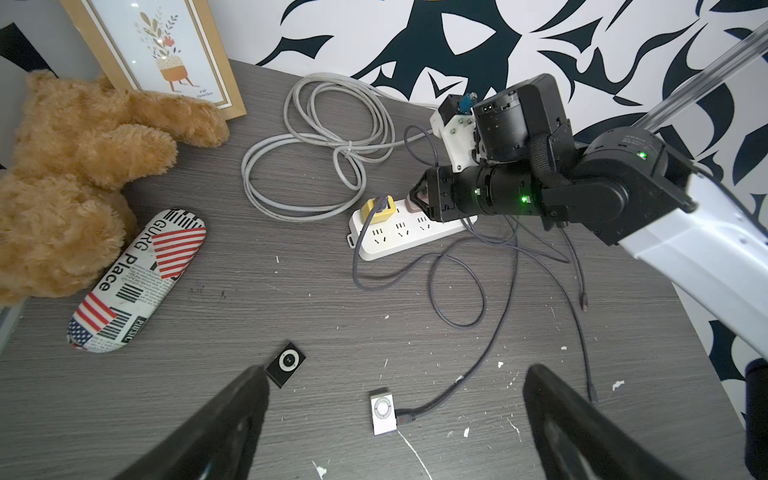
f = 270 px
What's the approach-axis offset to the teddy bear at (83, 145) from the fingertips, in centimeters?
22.4 cm
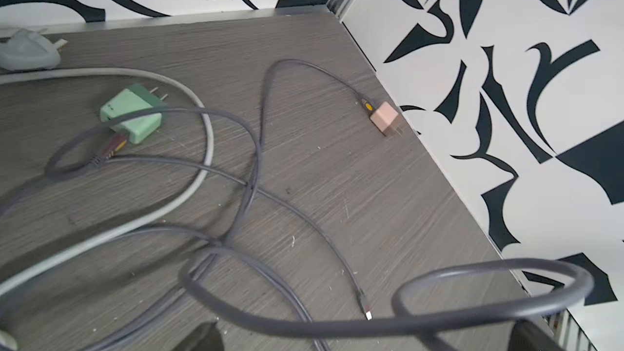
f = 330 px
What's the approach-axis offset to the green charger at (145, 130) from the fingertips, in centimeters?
24.8 cm
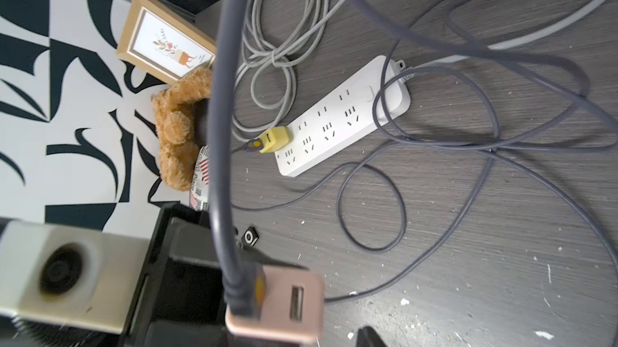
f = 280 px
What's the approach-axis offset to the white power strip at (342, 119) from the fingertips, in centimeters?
32.9 cm
